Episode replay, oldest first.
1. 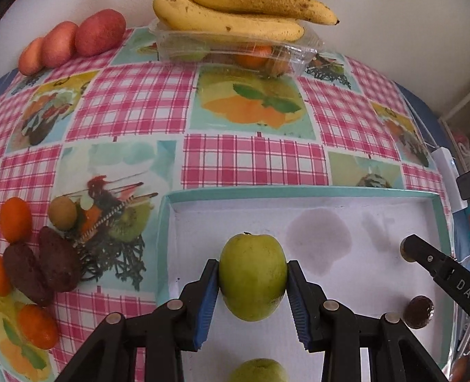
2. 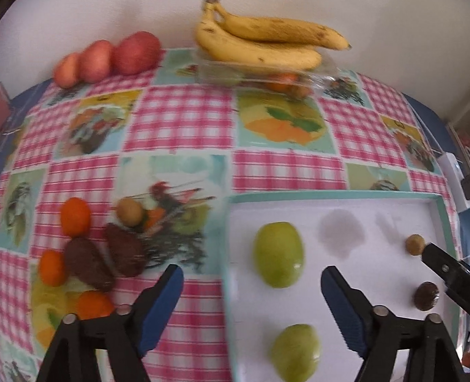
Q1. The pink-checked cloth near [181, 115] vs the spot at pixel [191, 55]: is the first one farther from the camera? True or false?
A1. False

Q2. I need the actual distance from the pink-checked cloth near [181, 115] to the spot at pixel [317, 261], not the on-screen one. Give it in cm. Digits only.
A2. 21.2

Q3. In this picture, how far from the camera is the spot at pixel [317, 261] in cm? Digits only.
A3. 17.0

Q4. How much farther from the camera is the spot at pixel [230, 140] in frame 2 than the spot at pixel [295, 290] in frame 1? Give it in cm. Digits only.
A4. 13.3

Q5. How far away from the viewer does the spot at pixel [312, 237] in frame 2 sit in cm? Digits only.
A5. 18.0

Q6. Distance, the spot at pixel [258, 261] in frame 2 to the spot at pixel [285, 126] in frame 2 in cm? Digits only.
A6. 15.8

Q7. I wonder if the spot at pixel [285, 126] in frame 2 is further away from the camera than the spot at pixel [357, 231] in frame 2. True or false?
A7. True

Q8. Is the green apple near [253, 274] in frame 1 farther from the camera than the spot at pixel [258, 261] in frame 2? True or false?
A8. False

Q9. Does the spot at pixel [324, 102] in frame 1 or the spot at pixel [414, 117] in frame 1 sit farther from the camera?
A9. spot at pixel [414, 117] in frame 1

